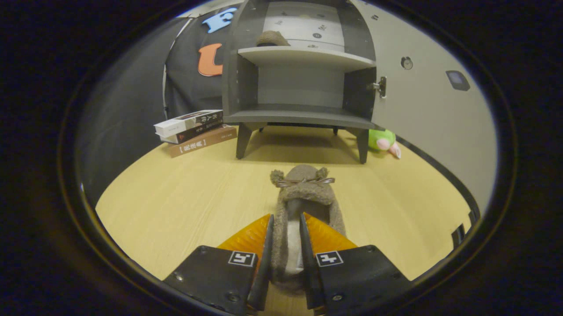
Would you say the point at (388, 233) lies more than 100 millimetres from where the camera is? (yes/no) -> yes
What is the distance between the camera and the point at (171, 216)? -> 170 millimetres
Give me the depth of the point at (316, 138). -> 525 millimetres
